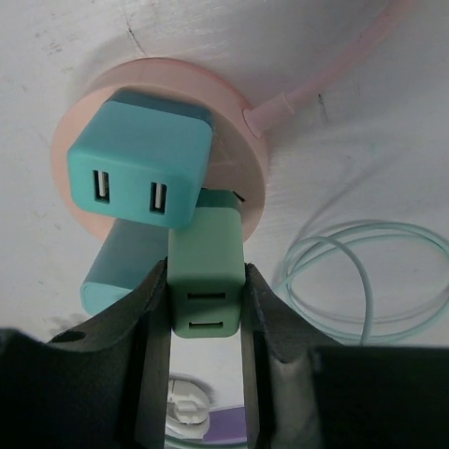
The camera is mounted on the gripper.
If this picture were projected onto a screen, which side would the teal plug block at column 137, row 161 be on for the audience in front: right or left?
=> left
When handing tools across in bottom-to-top image order, which of the teal plug block at column 137, row 161 or the light green plug passes over last?
=> the teal plug block
If the image were flipped vertically, which would be further left, the round pink socket hub or the teal plug block at column 137, row 161?
=> the teal plug block
Scanning upward from the bottom edge of the image, which of the teal plug block at column 137, row 161 or the light green plug do you hit first?
=> the light green plug
